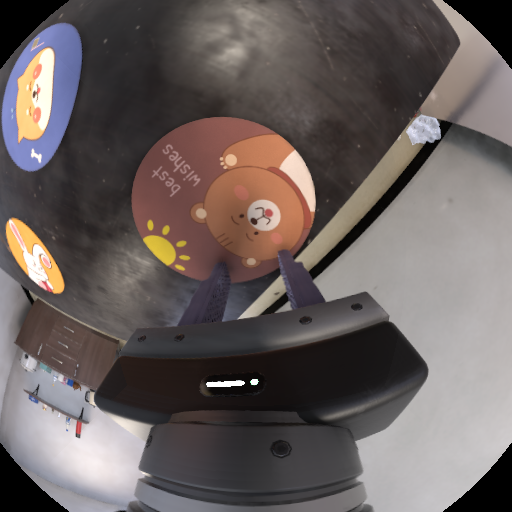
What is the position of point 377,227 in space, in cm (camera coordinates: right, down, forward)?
(68.6, -16.1, 91.9)

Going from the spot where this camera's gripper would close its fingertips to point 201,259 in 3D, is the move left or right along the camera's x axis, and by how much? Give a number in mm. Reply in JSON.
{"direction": "left", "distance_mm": 51}

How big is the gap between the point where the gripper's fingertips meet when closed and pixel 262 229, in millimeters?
41

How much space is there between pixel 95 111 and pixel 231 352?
18.5cm

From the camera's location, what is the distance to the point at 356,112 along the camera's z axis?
10.1 centimetres

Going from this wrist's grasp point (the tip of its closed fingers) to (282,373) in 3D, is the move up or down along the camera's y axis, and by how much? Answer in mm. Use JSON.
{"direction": "down", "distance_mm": 21}

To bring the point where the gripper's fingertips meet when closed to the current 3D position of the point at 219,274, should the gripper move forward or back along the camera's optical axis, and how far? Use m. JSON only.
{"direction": "back", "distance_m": 0.031}

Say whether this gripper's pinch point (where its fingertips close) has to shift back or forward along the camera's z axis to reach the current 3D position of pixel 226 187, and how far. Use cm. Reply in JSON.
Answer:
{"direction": "back", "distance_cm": 4.9}

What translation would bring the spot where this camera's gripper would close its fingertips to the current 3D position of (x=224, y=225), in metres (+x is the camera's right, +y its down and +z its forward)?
(-0.024, -0.037, -0.028)

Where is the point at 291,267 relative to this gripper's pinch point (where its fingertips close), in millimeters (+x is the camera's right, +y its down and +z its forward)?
(28, -3, -49)

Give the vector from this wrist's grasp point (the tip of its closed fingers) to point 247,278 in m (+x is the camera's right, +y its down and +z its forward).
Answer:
(-0.007, 0.013, 0.016)

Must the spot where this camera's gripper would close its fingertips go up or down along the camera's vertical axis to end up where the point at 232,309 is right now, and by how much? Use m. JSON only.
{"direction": "down", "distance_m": 0.059}

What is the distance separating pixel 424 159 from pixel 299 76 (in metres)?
1.198

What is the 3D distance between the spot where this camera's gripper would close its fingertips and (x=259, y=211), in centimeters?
5.8

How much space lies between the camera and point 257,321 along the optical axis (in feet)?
0.233

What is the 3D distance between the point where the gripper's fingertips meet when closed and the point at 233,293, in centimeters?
5.3

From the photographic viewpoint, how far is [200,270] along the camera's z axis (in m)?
0.189

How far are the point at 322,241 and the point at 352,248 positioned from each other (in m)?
0.193

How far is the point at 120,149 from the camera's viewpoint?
105mm

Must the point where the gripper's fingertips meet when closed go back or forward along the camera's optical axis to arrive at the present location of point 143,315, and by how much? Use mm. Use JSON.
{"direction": "forward", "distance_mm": 59}
